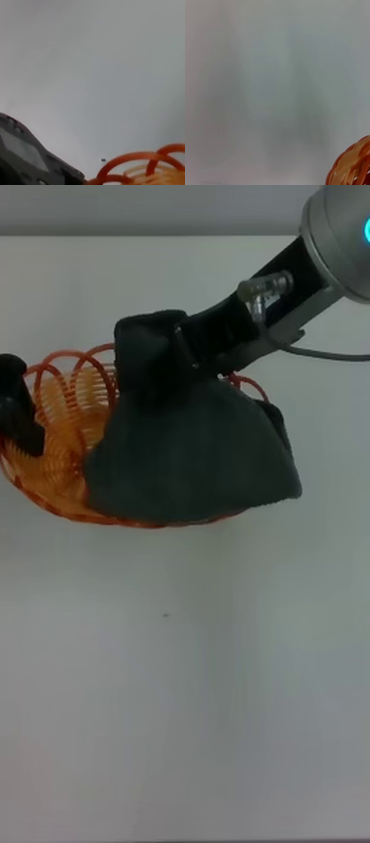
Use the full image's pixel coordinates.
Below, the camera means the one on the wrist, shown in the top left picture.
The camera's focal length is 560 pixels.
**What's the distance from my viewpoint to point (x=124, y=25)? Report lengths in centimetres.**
39.2

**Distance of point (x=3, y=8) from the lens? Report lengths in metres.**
0.434

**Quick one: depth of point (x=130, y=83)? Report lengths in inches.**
14.8

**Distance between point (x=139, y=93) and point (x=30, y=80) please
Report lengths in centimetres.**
8.2

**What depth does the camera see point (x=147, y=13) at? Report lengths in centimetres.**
38.8

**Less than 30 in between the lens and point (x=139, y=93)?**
yes

